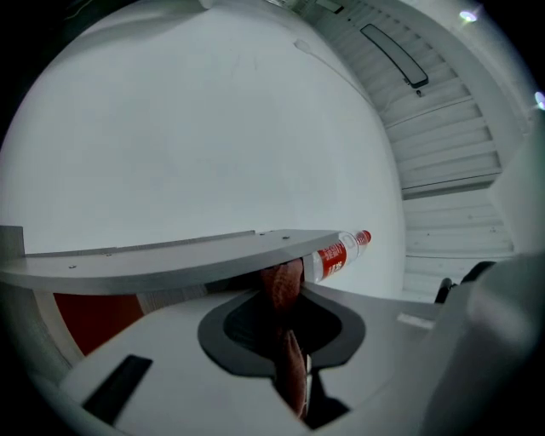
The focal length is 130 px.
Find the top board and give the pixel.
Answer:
[170,259]

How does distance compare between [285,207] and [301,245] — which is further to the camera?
[285,207]

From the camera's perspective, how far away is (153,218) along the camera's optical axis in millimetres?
153

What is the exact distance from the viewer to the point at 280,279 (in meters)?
0.088

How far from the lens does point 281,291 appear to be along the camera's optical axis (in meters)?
0.084

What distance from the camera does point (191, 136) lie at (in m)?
0.178

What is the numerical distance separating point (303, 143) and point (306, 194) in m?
0.131

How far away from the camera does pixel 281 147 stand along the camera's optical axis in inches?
10.09

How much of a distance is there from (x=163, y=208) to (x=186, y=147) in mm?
105

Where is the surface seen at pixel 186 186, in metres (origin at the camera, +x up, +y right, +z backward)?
(0.048, -0.137, -0.175)

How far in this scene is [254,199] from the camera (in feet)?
0.733

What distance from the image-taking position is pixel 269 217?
23.3cm

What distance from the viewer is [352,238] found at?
0.629 feet

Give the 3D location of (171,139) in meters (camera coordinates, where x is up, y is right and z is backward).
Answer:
(0.132, -0.172, -0.163)

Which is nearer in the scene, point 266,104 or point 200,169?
point 200,169

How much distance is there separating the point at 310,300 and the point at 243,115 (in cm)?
31.6

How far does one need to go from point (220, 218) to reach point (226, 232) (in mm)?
25

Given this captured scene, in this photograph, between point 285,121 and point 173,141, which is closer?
point 173,141

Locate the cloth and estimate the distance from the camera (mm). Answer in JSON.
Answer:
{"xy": [283, 284], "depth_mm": 86}
